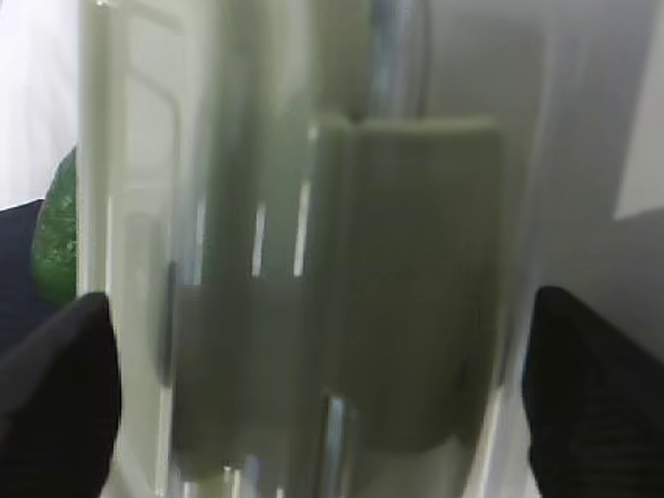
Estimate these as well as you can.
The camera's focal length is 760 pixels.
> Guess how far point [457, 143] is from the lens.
91 mm
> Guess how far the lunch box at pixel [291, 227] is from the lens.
91 mm
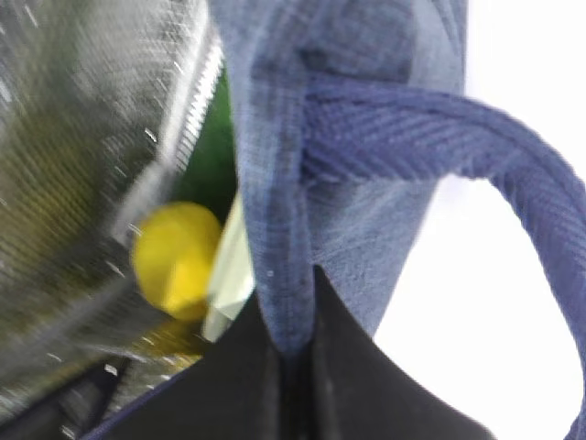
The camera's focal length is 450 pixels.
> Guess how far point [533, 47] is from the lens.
190 mm
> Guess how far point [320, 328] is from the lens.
86 mm
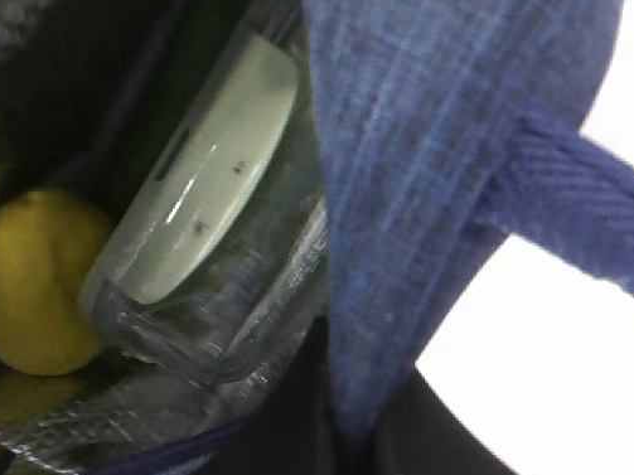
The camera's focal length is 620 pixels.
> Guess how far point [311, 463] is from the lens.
72 mm
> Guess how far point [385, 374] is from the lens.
92 mm
